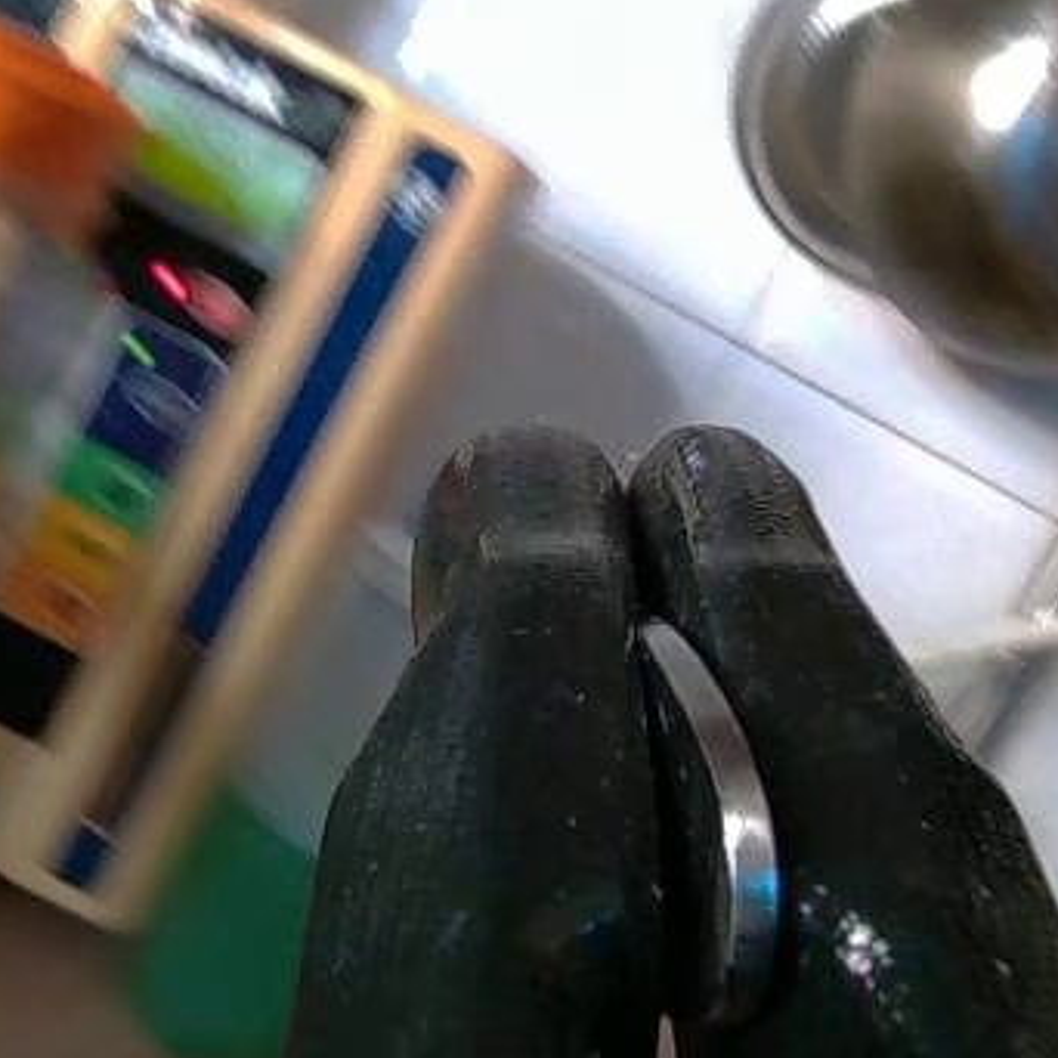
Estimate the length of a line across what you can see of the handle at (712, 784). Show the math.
Actual size ≈ 1.9 cm
Opposite edges: (701, 655), (735, 1022)
Apparent size = √((735 − 701)² + (1022 − 655)²) = 369 px
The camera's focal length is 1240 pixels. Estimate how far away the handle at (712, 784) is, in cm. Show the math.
Distance from the camera = focal length × actual size / apparent size = 1240 × 1.9 / 369 = 6.4 cm
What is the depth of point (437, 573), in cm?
8.5
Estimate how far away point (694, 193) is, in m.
0.542
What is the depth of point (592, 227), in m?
0.541
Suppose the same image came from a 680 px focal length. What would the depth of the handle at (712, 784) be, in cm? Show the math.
Distance from the camera = focal length × actual size / apparent size = 680 × 1.9 / 369 = 3.5 cm
